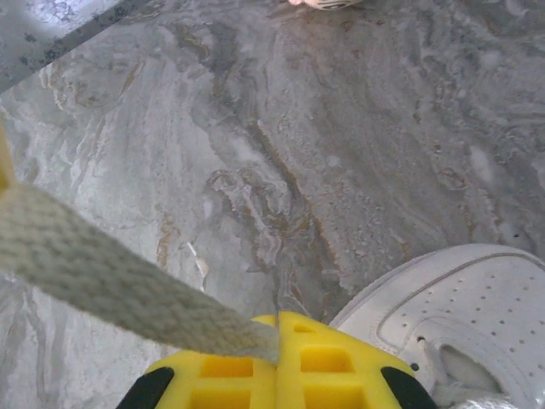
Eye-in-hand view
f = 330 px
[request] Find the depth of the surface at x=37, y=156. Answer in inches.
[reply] ~14.3 in
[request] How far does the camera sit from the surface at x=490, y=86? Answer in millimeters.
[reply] ~285 mm
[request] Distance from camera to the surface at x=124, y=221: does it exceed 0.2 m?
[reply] yes
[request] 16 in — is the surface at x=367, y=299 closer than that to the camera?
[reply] yes
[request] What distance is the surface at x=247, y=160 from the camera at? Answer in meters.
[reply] ~0.304 m
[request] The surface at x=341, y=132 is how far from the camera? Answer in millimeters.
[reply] ~296 mm
